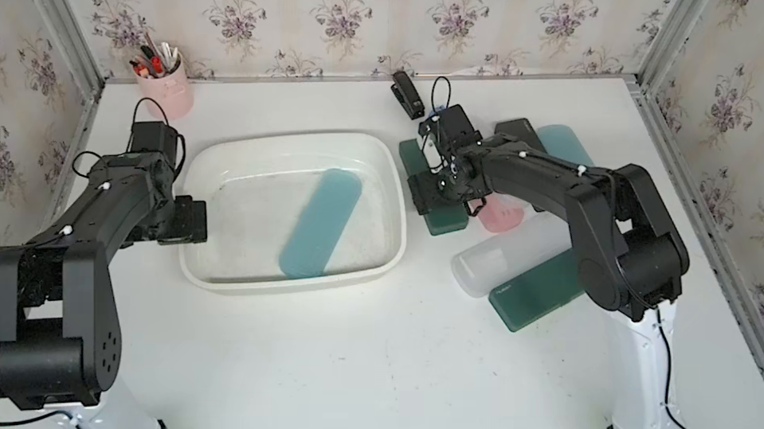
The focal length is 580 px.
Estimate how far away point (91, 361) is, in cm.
46.7
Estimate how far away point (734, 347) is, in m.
0.895
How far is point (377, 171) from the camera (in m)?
1.046
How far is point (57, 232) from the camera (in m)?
0.526
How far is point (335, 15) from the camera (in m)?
1.160
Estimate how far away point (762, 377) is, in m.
0.864
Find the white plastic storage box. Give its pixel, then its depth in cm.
(257, 185), 106.0 cm
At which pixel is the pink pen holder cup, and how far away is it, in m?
(174, 90), 1.099 m
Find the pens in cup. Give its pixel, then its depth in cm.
(149, 66), 108.0 cm
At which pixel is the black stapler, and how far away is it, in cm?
(406, 94), 116.3 cm
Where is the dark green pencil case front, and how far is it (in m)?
(522, 301), 0.909 m
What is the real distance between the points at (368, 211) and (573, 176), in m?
0.450
